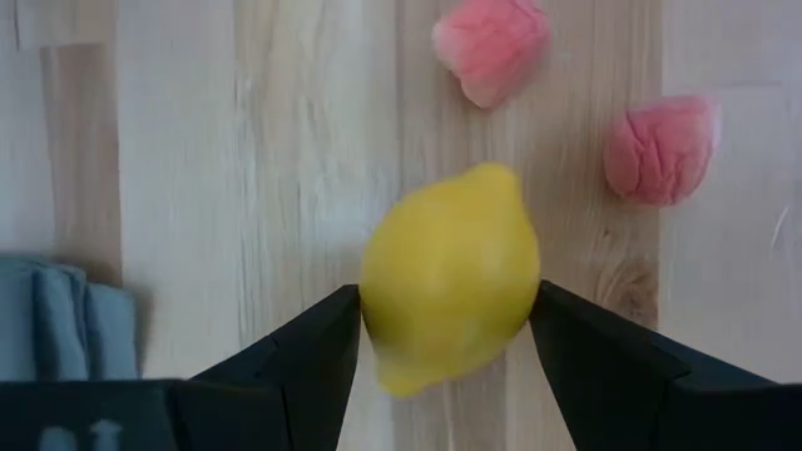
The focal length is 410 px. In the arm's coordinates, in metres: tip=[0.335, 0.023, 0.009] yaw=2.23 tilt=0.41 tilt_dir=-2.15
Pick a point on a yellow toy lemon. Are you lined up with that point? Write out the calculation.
Yellow toy lemon: at (451, 278)
Going straight down, the gripper lands at: (442, 300)
Error right in the image ≈ 0.003 m
Error up in the image ≈ 0.008 m
Image right, in the arm's axes = (cos(yaw), sin(yaw)) = (cos(2.23), sin(2.23)) = (-0.612, 0.790)
Image up, in the arm's axes = (-sin(yaw), cos(yaw)) = (-0.790, -0.612)
Move = error right * image right + error up * image up = 0.003 * (-0.612, 0.790) + 0.008 * (-0.790, -0.612) = (-0.008, -0.003) m
Target = tip + move = (0.335, 0.023) + (-0.008, -0.003) = (0.327, 0.020) m
Length of the move = sqrt((-0.008)^2 + (-0.003)^2) = 0.009 m
Lined up (within 0.02 m)? 0.009 < 0.02, so yes
